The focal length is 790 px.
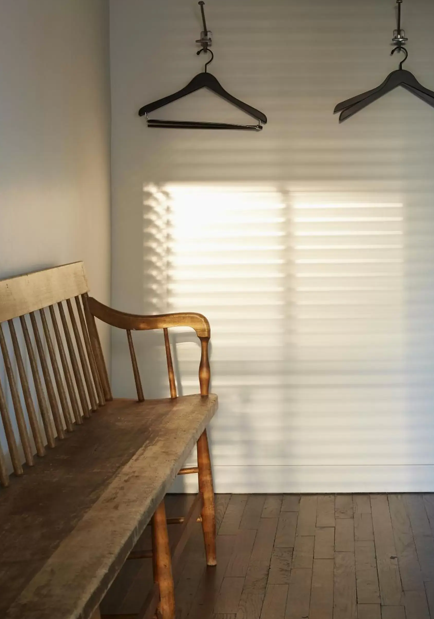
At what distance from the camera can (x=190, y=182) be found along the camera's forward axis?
3.54m

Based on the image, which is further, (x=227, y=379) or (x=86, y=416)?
(x=227, y=379)

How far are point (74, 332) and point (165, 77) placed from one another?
1.47 metres

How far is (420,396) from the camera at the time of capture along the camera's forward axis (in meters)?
3.51

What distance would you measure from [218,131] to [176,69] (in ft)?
1.10

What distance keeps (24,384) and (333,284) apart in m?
1.76

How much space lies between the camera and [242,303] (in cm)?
354

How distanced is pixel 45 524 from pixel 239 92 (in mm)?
2408

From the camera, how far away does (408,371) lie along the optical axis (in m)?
3.50

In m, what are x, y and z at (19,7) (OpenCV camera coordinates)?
(-0.60, -0.91, 2.38)

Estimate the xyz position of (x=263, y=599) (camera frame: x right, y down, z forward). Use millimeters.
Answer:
(145, 904, 2456)

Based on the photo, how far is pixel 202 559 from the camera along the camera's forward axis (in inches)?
110

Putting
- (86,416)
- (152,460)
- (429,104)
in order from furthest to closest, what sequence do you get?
(429,104), (86,416), (152,460)

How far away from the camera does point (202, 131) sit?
139 inches

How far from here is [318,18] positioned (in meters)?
3.48

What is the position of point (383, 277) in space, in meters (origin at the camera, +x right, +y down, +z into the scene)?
(0.74, -0.14, 3.50)

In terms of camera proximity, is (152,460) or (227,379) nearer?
(152,460)

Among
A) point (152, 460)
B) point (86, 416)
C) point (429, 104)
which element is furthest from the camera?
point (429, 104)

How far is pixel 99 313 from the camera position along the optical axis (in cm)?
284

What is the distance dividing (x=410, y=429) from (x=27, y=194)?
2.01 metres

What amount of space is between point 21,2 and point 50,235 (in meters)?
0.74

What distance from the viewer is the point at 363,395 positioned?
352cm

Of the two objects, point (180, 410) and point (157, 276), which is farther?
point (157, 276)
